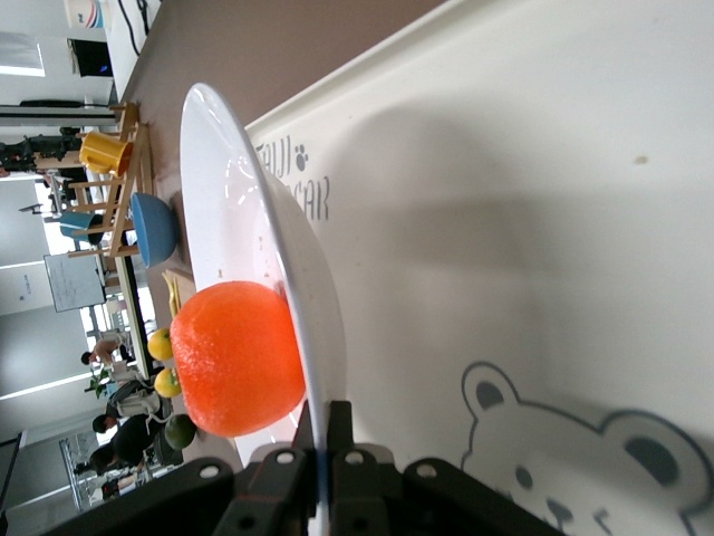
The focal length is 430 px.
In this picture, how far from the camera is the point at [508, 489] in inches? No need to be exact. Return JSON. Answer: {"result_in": 8}
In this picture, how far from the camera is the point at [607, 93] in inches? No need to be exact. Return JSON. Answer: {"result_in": 5}
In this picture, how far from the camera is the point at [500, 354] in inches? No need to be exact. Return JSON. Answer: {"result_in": 7}
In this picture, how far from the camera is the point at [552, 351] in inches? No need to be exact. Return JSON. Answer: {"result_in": 6}
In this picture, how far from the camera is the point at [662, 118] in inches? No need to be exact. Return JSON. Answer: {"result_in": 5}
